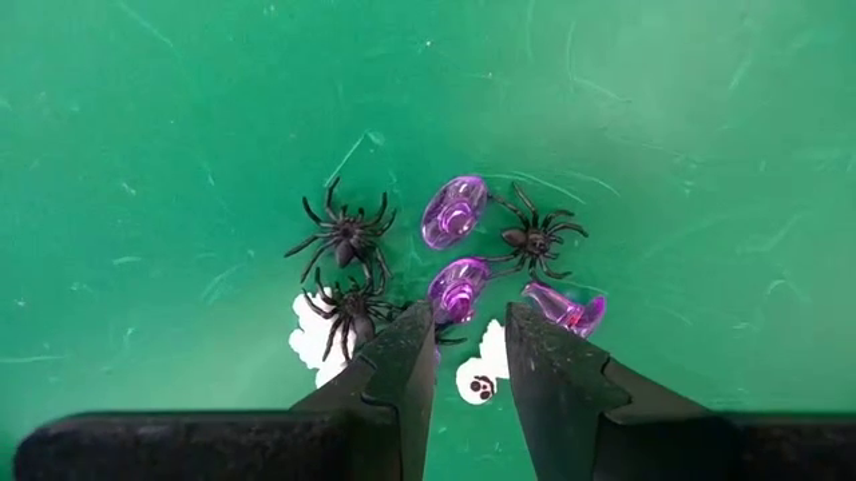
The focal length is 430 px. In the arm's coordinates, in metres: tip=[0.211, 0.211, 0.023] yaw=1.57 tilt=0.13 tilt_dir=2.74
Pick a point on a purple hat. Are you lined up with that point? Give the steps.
Purple hat: at (459, 286)
Going straight down, the gripper lands at: (461, 289)
Gap right in the picture ≈ -0.001 m
Gap up in the picture ≈ 0.001 m
Picture right, in the arm's axes = (cos(yaw), sin(yaw)) = (cos(1.57), sin(1.57)) = (0.001, 1.000)
Picture up, in the arm's axes = (-sin(yaw), cos(yaw)) = (-1.000, 0.001)
Move = gap right × picture right + gap up × picture up = -0.001 × (0.001, 1.000) + 0.001 × (-1.000, 0.001) = (-0.001, -0.001) m
Goal = tip + move = (0.211, 0.211) + (-0.001, -0.001) = (0.210, 0.210) m
Length of the move = √((-0.001)² + (-0.001)²) = 0.001 m
Lined up (within 0.02 m)? 0.001 < 0.02, so yes
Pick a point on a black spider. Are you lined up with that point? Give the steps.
Black spider: at (351, 310)
Going straight down, the gripper lands at: (461, 289)
Gap right in the picture ≈ -0.033 m
Gap up in the picture ≈ -0.004 m
Picture right, in the arm's axes = (cos(yaw), sin(yaw)) = (cos(1.57), sin(1.57)) = (0.001, 1.000)
Picture up, in the arm's axes = (-sin(yaw), cos(yaw)) = (-1.000, 0.001)
Move = gap right × picture right + gap up × picture up = -0.033 × (0.001, 1.000) + (-0.004) × (-1.000, 0.001) = (0.004, -0.033) m
Goal = tip + move = (0.211, 0.211) + (0.004, -0.033) = (0.215, 0.178) m
Length of the move = √(0.004² + (-0.033)²) = 0.033 m
Lined up (within 0.02 m)? 0.033 ≥ 0.02, so no
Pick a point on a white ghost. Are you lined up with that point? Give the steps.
White ghost: at (484, 377)
Going straight down, the gripper lands at: (461, 289)
Gap right in the picture ≈ 0.007 m
Gap up in the picture ≈ -0.029 m
Picture right, in the arm's axes = (cos(yaw), sin(yaw)) = (cos(1.57), sin(1.57)) = (0.001, 1.000)
Picture up, in the arm's axes = (-sin(yaw), cos(yaw)) = (-1.000, 0.001)
Move = gap right × picture right + gap up × picture up = 0.007 × (0.001, 1.000) + (-0.029) × (-1.000, 0.001) = (0.029, 0.007) m
Goal = tip + move = (0.211, 0.211) + (0.029, 0.007) = (0.240, 0.218) m
Length of the move = √(0.029² + 0.007²) = 0.030 m
Lined up (within 0.02 m)? 0.030 ≥ 0.02, so no
